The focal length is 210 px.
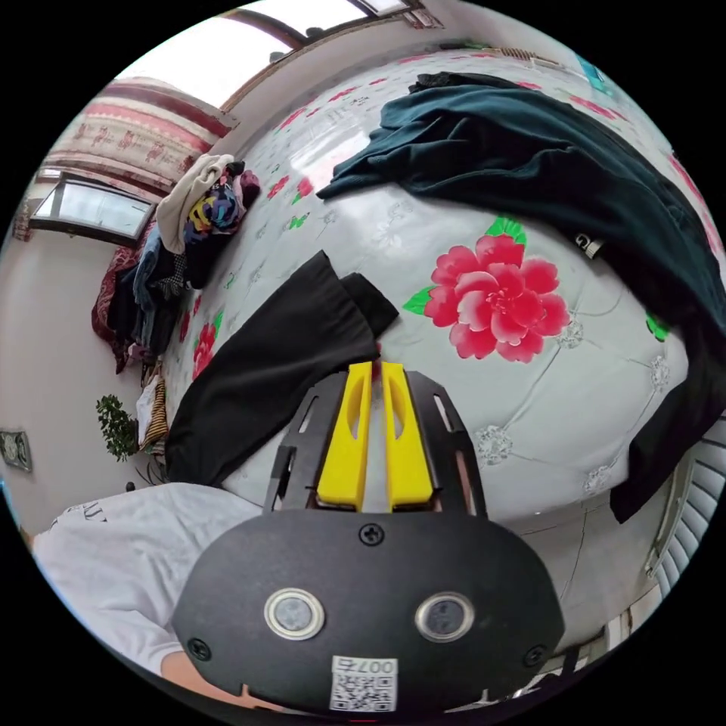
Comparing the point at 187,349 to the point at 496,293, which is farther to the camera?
the point at 187,349

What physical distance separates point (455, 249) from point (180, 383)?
1.052m

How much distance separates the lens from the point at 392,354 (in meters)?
0.244

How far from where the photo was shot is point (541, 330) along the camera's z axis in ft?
0.541

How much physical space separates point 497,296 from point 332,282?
21.7 cm

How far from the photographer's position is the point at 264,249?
430 millimetres

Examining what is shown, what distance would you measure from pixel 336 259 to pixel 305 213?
0.631ft

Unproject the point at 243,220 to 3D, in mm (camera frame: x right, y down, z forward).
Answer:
(-415, -513, 557)

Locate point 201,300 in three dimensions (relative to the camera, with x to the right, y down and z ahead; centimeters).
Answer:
(-63.1, -26.6, 65.8)

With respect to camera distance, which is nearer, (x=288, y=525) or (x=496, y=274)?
(x=288, y=525)

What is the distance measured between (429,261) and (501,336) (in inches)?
4.84

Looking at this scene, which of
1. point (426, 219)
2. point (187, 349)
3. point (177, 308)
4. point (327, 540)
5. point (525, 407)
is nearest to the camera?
point (327, 540)

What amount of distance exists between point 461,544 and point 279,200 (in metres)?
0.698

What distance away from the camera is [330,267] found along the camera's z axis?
0.984ft

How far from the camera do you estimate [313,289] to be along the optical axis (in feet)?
1.002

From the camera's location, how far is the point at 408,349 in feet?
0.770

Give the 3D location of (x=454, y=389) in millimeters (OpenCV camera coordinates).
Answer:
(93, 21, 204)

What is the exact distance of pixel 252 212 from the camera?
0.530 metres

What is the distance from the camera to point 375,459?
9.23 inches

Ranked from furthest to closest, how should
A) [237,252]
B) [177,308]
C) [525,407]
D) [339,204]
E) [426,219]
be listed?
[177,308] → [237,252] → [339,204] → [426,219] → [525,407]

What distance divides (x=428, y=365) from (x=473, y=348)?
51 millimetres

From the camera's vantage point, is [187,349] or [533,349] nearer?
[533,349]

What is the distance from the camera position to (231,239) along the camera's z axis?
0.582 meters
